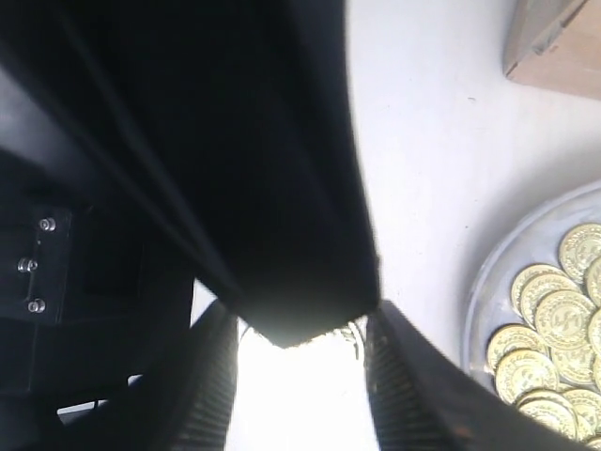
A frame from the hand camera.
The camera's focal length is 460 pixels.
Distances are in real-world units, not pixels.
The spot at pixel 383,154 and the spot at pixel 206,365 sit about 226 millimeters from each other.
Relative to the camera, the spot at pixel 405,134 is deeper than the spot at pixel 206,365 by 203 millimeters.
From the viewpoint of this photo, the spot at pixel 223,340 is 98 millimeters away.
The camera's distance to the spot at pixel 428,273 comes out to 282 millimeters.
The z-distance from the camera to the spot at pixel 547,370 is 262 millimeters.
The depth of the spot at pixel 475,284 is 266 millimeters.
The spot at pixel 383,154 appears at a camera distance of 291 millimeters.
